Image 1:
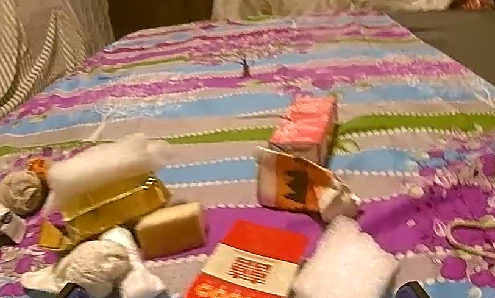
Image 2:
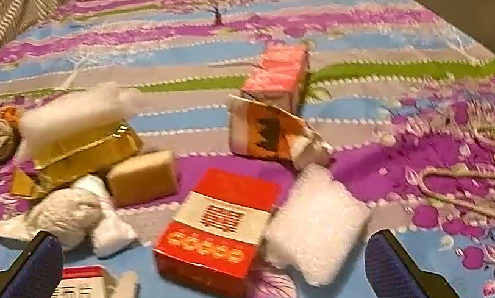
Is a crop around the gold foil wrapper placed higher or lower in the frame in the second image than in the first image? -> Higher.
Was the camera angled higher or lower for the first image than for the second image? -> Higher.
